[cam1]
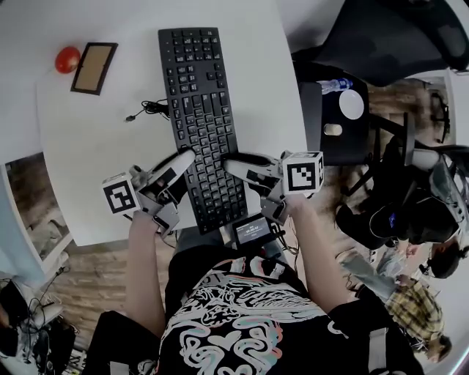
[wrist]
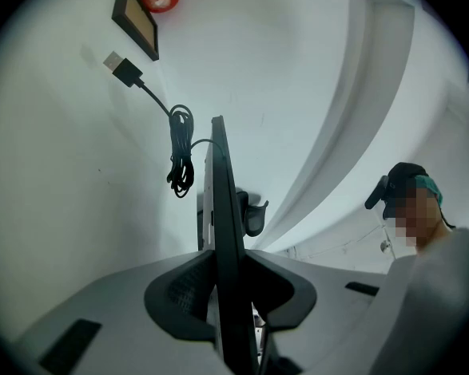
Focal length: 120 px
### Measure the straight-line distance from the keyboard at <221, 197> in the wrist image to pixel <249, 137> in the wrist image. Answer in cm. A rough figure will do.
Straight line: 39cm.

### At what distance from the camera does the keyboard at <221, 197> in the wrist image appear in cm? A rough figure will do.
About 12cm from the camera.

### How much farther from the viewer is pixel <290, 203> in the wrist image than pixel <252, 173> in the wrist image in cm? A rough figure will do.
I'd say 29cm.

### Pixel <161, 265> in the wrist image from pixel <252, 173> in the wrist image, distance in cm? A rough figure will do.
About 57cm.

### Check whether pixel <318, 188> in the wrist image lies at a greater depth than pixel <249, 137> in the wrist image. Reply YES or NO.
YES

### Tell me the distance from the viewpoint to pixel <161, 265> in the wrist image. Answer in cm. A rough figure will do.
Pixel <161, 265> in the wrist image sits about 6cm away.

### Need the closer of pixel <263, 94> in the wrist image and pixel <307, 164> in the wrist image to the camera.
Pixel <263, 94> in the wrist image, I think.

